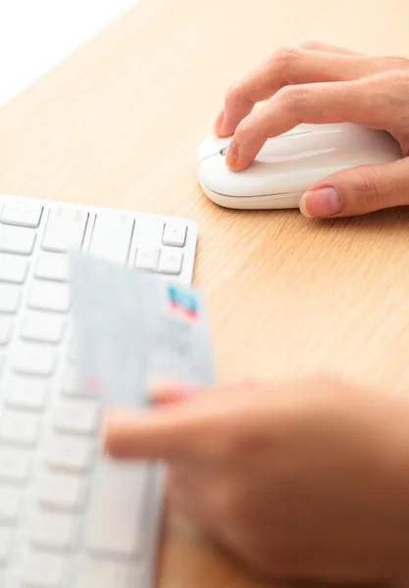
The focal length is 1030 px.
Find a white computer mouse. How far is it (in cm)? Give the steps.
Pixel: (289, 164)
Edge pixels: (201, 185), (393, 140)
Size in pixels = sqrt((393 - 201)^2 + (185 - 140)^2) = 197 px
True size ≈ 10.3 cm
Distance = focal length * true size / size in pixels = 1030 * 10.3 / 197 = 53.9 cm
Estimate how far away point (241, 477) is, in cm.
38.2
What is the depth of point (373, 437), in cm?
38.3
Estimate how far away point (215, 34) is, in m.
0.636
